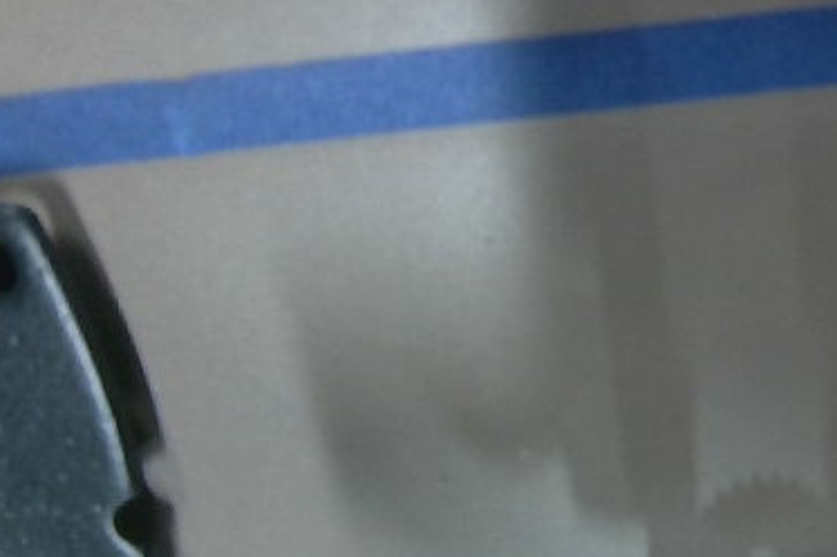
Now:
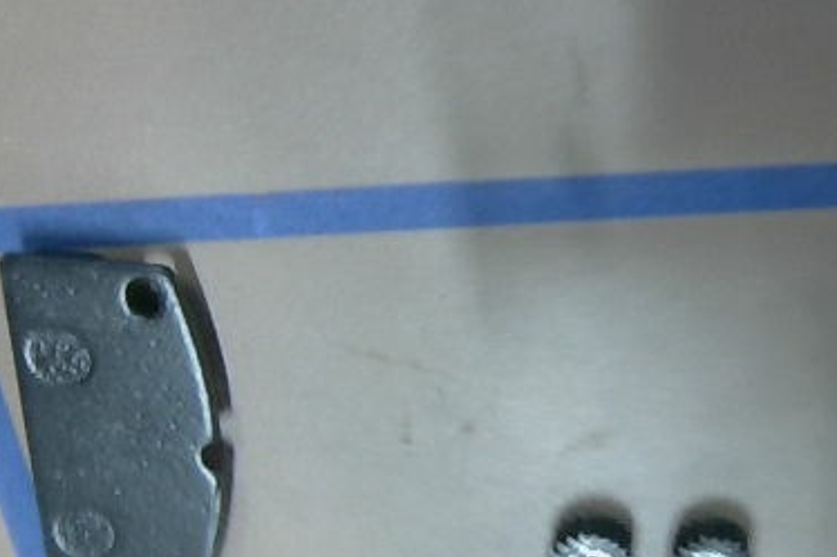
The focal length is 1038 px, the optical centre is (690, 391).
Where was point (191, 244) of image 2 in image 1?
[69, 173]
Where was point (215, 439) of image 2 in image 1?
[137, 493]
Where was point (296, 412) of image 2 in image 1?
[264, 444]
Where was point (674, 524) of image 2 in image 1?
out of view
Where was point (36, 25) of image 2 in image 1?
out of view
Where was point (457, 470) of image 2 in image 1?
[523, 521]
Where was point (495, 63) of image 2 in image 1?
out of view
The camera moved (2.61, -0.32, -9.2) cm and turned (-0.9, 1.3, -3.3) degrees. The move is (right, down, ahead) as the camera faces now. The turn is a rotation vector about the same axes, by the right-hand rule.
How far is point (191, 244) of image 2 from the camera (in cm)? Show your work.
Same point in image 1: (69, 173)
Lens distortion: small
Corrected for the turn = (69, 173) rotated by (0.9, -1.3, 3.3) degrees = (49, 116)
Parallax in x = 49 - 191 = -142 px
Pixels from centre = 49 - 690 = -641 px
Depth = (focal length * move right - pixels from centre * move ahead) / parallax = (1038 * 2.61 - (-641) * (-9.2)) / (-142) = (2709.18 - 5897.2) / (-142) = -3188.02 / (-142) = 22.5 cm
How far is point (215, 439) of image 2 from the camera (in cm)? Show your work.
Same point in image 1: (137, 493)
Lens distortion: small
Corrected for the turn = (137, 493) rotated by (0.9, -1.3, 3.3) degrees = (103, 445)
Parallax in x = 103 - 215 = -112 px
Pixels from centre = 103 - 690 = -587 px
Depth = (focal length * move right - pixels from centre * move ahead) / parallax = (1038 * 2.61 - (-587) * (-9.2)) / (-112) = (2709.18 - 5400.4) / (-112) = -2691.22 / (-112) = 24.0 cm
